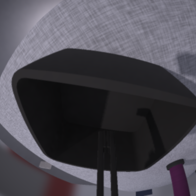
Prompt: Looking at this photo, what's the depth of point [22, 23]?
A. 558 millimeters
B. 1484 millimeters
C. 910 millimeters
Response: A.

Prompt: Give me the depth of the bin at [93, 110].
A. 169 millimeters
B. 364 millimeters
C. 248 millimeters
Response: A.

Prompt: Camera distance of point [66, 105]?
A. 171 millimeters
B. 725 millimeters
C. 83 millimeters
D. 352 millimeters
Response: A.

